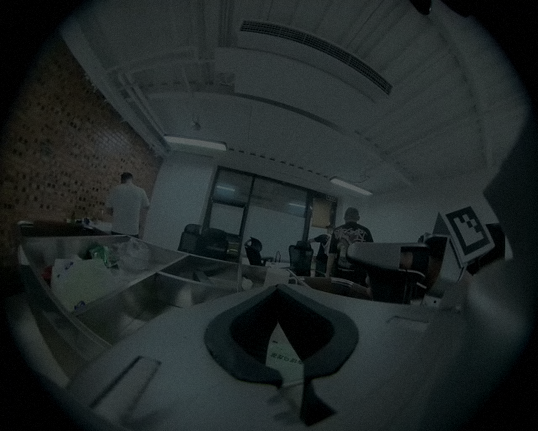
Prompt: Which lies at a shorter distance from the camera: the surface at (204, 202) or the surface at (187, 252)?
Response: the surface at (187, 252)

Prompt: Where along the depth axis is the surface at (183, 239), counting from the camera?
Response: Depth: 1.72m.

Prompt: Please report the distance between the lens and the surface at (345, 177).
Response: Somewhere near 2.86m.

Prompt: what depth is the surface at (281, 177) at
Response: About 3.08m.

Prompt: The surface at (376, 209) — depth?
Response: 2.93m.

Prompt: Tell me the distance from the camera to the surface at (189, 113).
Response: Maybe 1.56m.

